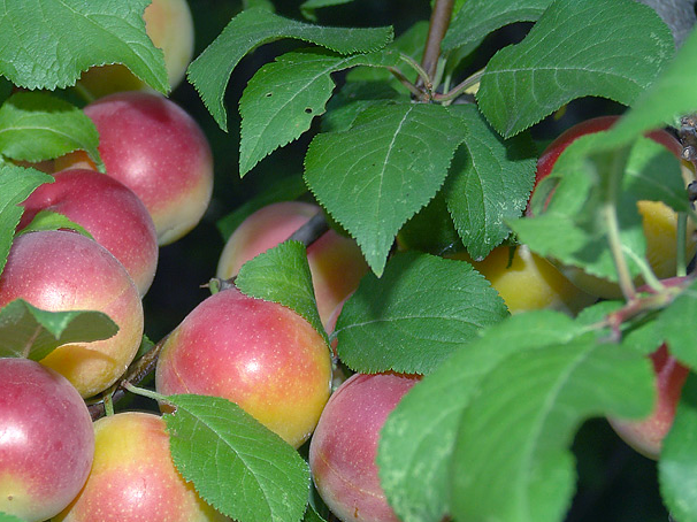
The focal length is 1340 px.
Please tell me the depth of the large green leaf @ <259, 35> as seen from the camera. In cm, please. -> roughly 35.9 cm
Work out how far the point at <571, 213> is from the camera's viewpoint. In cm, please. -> roughly 27.2 cm
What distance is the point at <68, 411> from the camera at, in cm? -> roughly 33.2 cm
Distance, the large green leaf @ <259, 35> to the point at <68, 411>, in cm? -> roughly 11.4 cm
